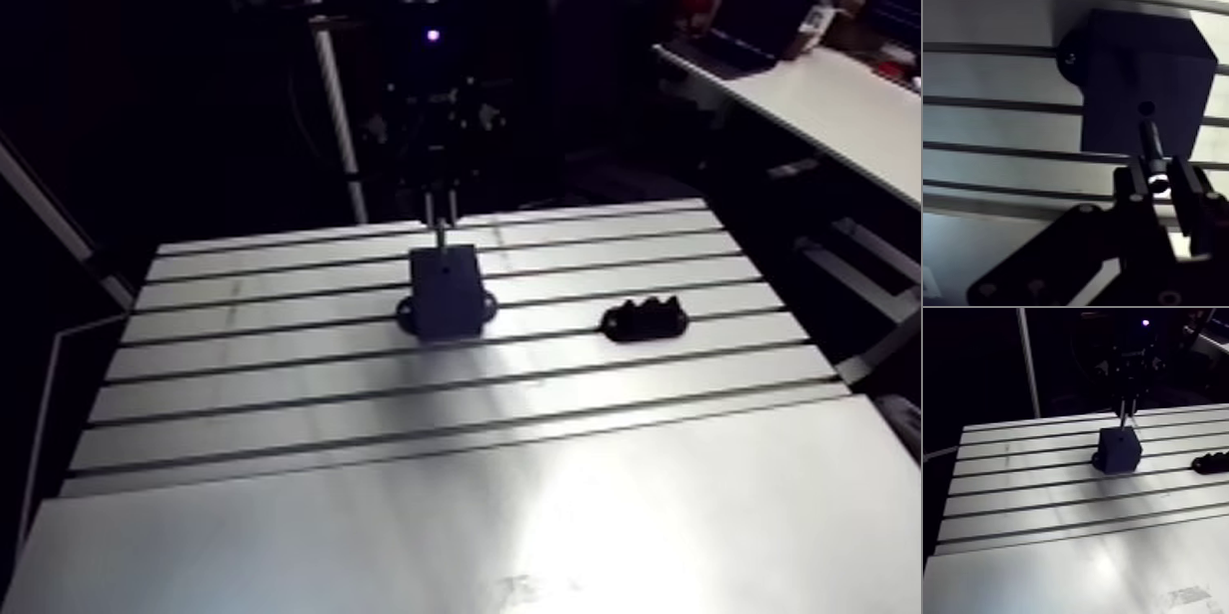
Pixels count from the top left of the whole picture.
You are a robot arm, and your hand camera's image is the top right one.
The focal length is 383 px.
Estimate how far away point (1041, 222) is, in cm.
38.0
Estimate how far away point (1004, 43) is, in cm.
27.6
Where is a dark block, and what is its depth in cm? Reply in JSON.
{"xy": [1118, 73], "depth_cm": 21.4}
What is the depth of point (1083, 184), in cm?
36.1
